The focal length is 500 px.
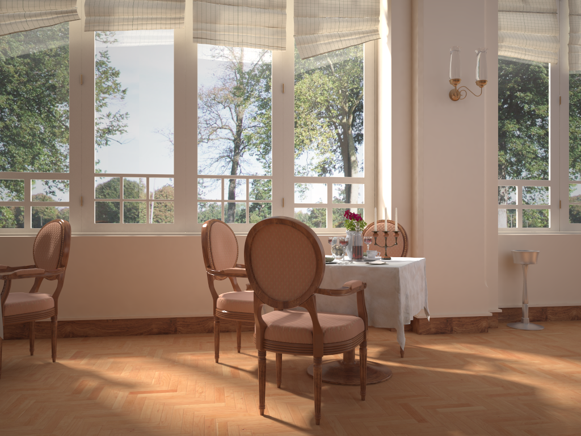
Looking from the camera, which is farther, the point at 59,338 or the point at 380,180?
the point at 380,180

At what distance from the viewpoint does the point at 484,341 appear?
3.84m

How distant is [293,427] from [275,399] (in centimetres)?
36

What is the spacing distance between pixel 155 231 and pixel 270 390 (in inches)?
78.9

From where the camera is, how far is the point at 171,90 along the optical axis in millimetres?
4247

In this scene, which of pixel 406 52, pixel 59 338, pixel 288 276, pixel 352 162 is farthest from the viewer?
pixel 352 162

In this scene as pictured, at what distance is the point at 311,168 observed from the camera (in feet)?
14.6

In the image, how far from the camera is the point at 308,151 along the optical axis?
4.44m

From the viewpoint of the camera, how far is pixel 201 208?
4286mm

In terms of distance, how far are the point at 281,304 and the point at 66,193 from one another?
267 centimetres

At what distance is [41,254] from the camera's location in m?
3.41

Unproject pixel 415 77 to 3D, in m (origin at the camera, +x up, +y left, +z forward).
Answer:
(1.21, -1.03, 4.15)

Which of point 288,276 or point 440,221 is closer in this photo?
point 288,276

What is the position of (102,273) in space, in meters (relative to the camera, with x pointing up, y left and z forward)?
(-0.39, 1.49, 4.01)

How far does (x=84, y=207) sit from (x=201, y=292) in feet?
3.88

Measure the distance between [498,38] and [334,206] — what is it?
7.12ft

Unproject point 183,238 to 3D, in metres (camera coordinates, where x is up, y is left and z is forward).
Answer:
(-0.11, 0.87, 4.11)

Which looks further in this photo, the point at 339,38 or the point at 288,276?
the point at 339,38

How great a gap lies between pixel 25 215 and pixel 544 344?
4.14m

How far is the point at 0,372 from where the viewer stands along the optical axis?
2895 millimetres

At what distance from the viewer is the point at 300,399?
2.56m

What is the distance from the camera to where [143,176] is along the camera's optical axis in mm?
4201

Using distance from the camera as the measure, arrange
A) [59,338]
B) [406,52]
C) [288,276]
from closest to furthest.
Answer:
[288,276] → [59,338] → [406,52]
